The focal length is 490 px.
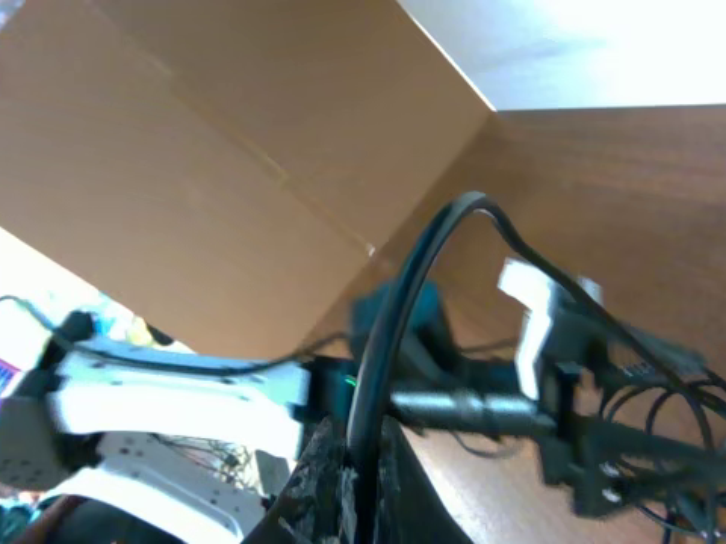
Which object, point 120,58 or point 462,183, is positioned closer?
point 120,58

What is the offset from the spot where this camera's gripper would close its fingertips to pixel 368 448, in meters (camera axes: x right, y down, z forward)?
(0.002, -0.007, -0.017)

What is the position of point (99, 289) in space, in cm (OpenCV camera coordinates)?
(-52.1, 3.4, 96.0)

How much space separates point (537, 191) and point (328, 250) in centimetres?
45.9

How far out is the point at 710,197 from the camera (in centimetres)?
55.5

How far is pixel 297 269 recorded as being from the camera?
106.5cm

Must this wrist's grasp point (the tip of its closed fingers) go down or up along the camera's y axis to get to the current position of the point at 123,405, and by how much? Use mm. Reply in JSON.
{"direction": "down", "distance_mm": 62}

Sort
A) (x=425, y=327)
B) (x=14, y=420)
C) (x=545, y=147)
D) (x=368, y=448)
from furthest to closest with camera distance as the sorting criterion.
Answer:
(x=545, y=147) → (x=14, y=420) → (x=425, y=327) → (x=368, y=448)

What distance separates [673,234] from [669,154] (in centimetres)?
14.2

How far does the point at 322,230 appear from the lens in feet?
3.469

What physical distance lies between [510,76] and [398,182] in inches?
12.03

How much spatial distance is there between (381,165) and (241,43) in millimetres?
365

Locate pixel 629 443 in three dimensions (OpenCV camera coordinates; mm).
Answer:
(148, 95, 271)

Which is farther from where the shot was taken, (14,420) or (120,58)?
(120,58)

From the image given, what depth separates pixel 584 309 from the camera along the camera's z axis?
0.295m

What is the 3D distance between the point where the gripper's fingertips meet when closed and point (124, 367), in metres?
0.323

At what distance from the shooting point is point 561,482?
0.300 meters

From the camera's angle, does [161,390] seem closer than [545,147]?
Yes

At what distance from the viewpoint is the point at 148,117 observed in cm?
90.3

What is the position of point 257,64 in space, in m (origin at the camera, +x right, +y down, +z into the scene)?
(-0.202, -0.398, 0.933)

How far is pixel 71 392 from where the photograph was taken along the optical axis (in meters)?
0.343

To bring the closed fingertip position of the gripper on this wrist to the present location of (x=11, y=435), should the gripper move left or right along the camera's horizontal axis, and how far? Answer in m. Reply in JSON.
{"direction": "left", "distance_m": 0.248}

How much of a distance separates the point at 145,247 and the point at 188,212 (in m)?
0.108

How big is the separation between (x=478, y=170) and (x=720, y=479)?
789 mm

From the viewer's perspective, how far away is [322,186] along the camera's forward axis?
1032mm

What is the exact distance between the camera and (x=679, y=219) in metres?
0.566

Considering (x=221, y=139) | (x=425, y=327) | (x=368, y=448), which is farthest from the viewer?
(x=221, y=139)
